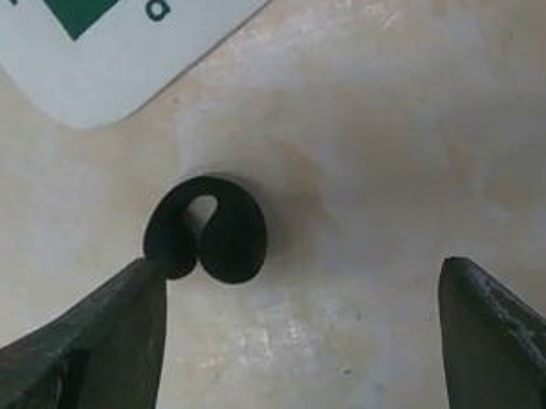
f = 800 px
Query: Can I get the width of the black earbud at (228, 246)?
Result: roughly 2.6 cm
